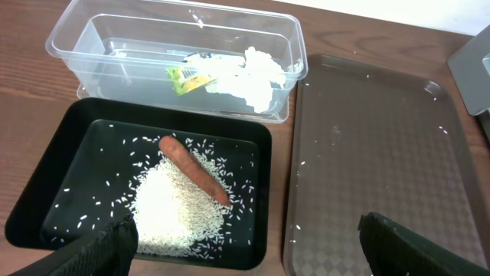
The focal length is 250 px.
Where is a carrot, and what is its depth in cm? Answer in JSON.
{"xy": [172, 149], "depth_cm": 32.1}
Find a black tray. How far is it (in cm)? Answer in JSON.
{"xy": [86, 157], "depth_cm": 33.0}
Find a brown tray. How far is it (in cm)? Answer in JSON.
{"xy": [381, 161], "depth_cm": 39.2}
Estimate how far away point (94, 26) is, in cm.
36.7
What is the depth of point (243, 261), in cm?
29.6
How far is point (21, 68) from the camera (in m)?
0.391
